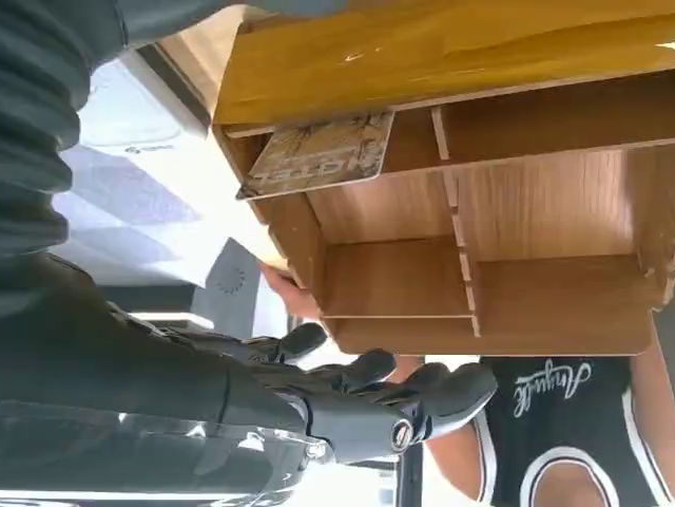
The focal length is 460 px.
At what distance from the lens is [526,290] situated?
26.8 cm

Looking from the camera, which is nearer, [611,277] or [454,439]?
[611,277]

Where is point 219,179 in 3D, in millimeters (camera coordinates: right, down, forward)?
(-94, -60, 377)

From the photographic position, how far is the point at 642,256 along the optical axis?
0.247 metres

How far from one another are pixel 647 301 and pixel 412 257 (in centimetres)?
13.5

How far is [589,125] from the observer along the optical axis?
6.90 inches

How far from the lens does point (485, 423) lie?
0.881 m

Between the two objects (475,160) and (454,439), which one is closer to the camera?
(475,160)

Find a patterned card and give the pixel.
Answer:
(324,155)

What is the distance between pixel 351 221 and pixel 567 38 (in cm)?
16.3

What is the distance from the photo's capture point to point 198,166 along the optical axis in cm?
36.0

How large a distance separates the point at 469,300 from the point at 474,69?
0.407 feet

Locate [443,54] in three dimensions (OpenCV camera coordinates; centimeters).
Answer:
(4.0, -7.6, 17.1)

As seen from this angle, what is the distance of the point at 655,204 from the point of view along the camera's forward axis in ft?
0.714

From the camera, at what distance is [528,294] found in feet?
0.874

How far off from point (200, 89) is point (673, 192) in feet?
0.854

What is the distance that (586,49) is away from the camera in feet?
0.496

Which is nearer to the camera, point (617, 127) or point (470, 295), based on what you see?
point (617, 127)
